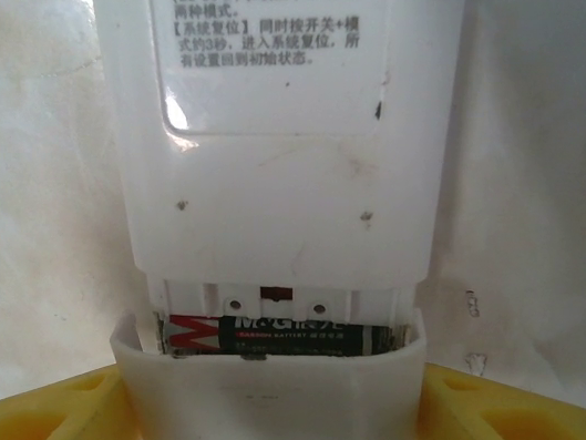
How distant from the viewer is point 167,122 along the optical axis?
0.207 feet

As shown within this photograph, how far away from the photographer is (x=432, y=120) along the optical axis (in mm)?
63

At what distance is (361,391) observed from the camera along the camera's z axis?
0.243ft

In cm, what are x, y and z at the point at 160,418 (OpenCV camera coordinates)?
(-2.5, 3.7, 7.9)

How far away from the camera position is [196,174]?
0.066 metres

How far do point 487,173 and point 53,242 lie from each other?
0.092m

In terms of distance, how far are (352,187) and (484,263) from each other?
4.1cm

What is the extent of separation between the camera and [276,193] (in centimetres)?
6.6

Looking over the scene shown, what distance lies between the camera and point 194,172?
2.59 inches

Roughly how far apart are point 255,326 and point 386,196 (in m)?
0.033

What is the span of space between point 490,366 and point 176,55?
9.2 centimetres

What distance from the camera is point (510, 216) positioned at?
0.282 ft

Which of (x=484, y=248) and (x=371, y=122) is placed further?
(x=484, y=248)

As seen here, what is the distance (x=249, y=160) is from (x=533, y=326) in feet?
0.241

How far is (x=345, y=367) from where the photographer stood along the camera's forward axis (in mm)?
72

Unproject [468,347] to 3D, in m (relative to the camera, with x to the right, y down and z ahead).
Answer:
(0.039, 0.028, 0.099)

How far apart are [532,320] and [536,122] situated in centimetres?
4.3

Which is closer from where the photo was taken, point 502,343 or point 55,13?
point 55,13

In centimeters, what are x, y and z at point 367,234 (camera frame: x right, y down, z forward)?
(1.1, 0.2, 6.8)

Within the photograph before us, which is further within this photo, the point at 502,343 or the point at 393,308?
the point at 502,343

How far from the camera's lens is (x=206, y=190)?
6.7 cm
